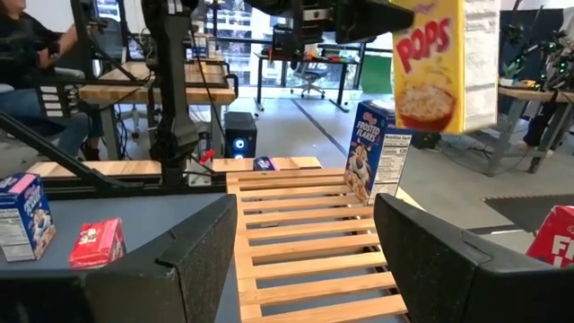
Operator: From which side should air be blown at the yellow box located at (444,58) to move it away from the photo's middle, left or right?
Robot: left
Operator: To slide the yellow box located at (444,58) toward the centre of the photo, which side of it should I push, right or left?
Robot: right
